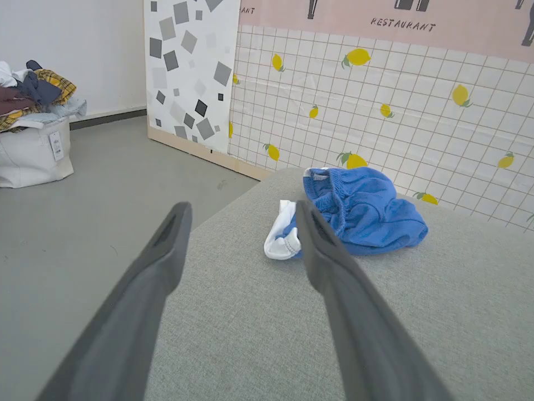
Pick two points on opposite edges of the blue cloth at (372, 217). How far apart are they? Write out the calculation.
Actual size ≈ 12.0 cm
Edges: (336, 168), (396, 249)
Size in the image = √((396 - 336)² + (249 - 168)²) = 101 px
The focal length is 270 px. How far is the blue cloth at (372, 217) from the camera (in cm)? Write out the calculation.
Distance = focal length × actual size / size in the image = 270 × 12.0 / 101 = 32.1 cm
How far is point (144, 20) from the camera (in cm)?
126.4
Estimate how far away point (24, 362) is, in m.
0.538
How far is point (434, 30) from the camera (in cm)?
73.6
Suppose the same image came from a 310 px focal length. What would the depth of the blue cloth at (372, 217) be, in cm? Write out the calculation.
Distance = focal length × actual size / size in the image = 310 × 12.0 / 101 = 36.8 cm
